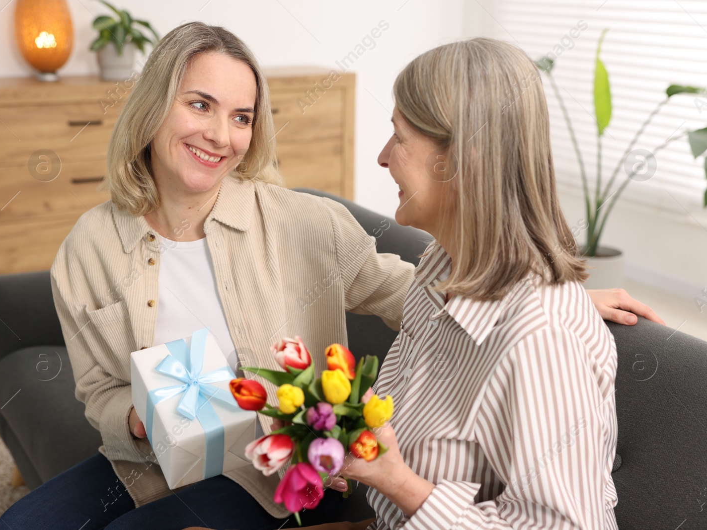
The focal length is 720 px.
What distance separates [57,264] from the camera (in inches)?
64.3

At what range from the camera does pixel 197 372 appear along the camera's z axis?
135cm

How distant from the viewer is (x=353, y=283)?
167 centimetres

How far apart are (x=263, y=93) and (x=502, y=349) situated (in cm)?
88

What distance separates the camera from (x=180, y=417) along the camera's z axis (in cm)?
128

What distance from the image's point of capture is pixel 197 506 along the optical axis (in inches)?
58.3

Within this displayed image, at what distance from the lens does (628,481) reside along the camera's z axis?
130cm

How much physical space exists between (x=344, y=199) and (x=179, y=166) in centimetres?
96

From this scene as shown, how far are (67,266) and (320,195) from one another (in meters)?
0.99

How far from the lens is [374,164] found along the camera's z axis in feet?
17.3

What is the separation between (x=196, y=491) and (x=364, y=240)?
0.67 metres

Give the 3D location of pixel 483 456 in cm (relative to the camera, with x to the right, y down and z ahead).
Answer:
(20, 29, 110)

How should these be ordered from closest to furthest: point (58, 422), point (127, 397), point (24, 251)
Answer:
1. point (127, 397)
2. point (58, 422)
3. point (24, 251)

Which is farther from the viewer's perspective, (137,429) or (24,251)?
(24,251)

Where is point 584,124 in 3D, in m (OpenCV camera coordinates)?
(1.51, -0.92, 4.71)

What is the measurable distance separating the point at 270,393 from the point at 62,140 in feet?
8.72

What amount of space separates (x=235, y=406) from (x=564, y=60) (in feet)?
13.6

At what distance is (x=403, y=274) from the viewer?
1690 mm

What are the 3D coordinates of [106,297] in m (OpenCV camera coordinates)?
(-0.56, 0.07, 1.61)

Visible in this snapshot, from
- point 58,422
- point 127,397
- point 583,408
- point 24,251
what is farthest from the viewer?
point 24,251

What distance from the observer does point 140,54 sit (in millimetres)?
4313

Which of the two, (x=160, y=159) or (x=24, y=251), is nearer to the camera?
(x=160, y=159)

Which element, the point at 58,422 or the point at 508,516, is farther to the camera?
the point at 58,422
